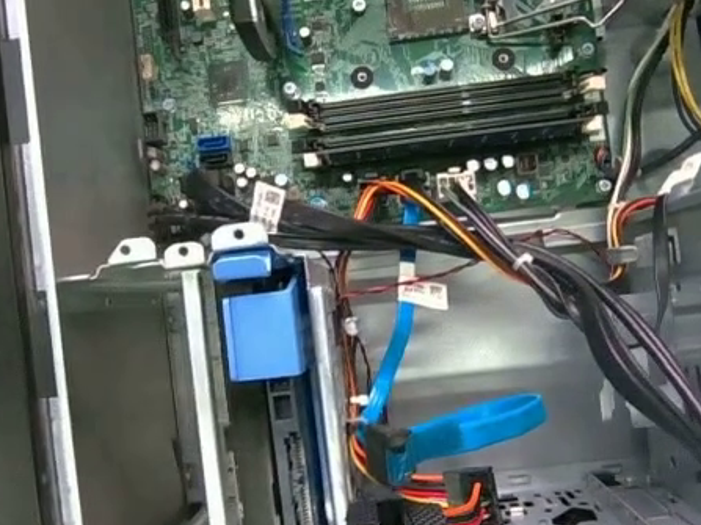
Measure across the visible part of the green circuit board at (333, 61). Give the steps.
Actual size ≈ 24.6 cm
Edges: (138, 61), (601, 61)
Apparent size = 601 - 138 = 463 px
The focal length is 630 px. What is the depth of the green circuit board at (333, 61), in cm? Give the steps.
Distance from the camera = focal length * actual size / apparent size = 630 * 24.6 / 463 = 33.5 cm
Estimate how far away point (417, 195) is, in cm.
28.5
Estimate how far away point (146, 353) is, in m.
0.316
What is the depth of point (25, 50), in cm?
18.7
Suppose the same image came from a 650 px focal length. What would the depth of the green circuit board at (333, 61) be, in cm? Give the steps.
Distance from the camera = focal length * actual size / apparent size = 650 * 24.6 / 463 = 34.5 cm
